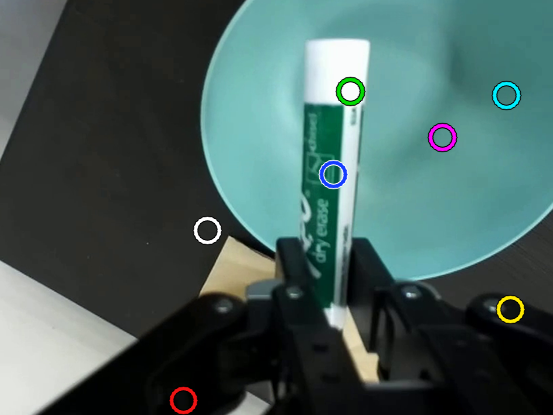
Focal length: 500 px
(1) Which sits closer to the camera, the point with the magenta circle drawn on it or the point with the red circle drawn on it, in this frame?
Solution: The point with the red circle drawn on it is closest.
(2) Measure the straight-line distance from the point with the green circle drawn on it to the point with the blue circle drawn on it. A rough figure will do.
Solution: Approximately 24 mm.
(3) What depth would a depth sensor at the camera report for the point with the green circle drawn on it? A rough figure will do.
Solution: 138 mm or so.
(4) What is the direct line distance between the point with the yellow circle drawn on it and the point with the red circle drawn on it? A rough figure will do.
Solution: Close to 79 mm.
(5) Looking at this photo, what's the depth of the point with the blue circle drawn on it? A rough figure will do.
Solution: Its depth is about 146 mm.
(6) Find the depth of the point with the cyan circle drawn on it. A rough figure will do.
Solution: It's 256 mm away.
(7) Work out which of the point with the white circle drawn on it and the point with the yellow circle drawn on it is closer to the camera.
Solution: I'd say the point with the yellow circle drawn on it.
